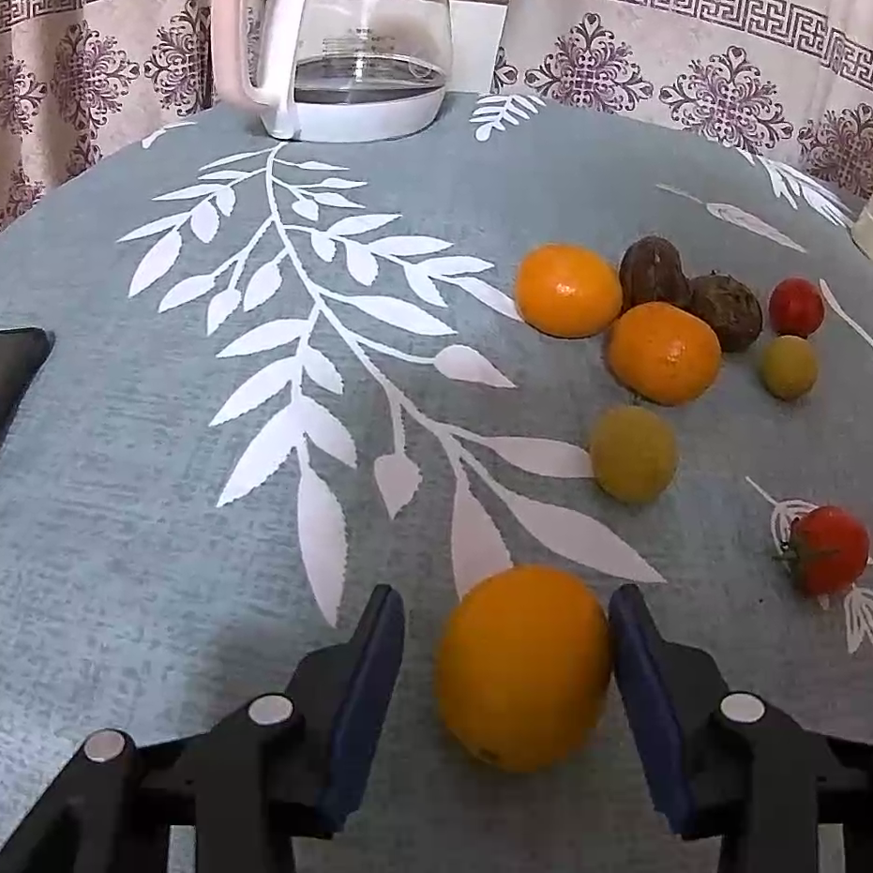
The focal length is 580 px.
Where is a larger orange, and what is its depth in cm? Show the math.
Pixel: (525, 648)
Opposite edges: (439, 646), (606, 688)
Span in the image = √((606 − 439)² + (688 − 646)²) = 172 px
Physical span ≈ 3.3 cm
Distance from the camera = focal length × physical span ÷ span in the image = 580 × 3.3 ÷ 172 = 11.1 cm
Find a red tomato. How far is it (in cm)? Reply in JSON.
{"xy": [827, 547], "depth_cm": 14.6}
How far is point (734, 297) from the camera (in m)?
0.23
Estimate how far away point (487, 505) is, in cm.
16.2
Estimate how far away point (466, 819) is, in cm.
10.3
